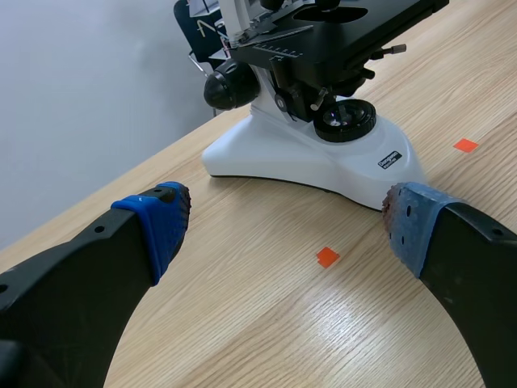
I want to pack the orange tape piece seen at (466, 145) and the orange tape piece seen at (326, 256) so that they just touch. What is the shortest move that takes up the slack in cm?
19.7

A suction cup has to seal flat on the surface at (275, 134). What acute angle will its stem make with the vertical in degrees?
24

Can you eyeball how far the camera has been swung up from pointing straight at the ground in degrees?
49

